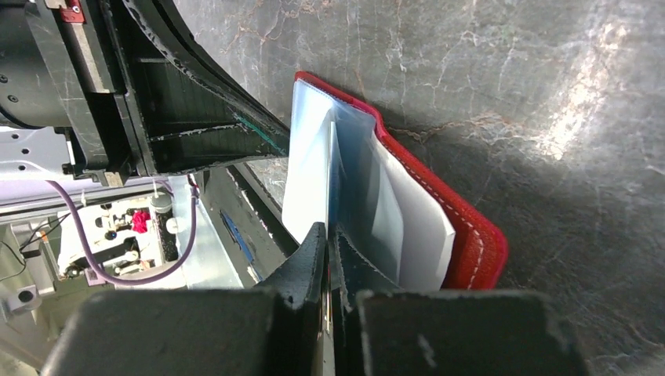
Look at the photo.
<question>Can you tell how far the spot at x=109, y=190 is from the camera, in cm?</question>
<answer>76.0 cm.</answer>
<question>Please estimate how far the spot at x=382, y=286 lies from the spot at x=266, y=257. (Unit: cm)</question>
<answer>23.5 cm.</answer>
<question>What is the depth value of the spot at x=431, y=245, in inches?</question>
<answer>4.6 in.</answer>
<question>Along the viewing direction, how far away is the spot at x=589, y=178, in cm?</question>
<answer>8.3 cm.</answer>
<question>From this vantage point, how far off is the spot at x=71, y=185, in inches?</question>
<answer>26.7 in.</answer>
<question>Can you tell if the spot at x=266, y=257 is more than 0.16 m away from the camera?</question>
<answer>Yes.</answer>
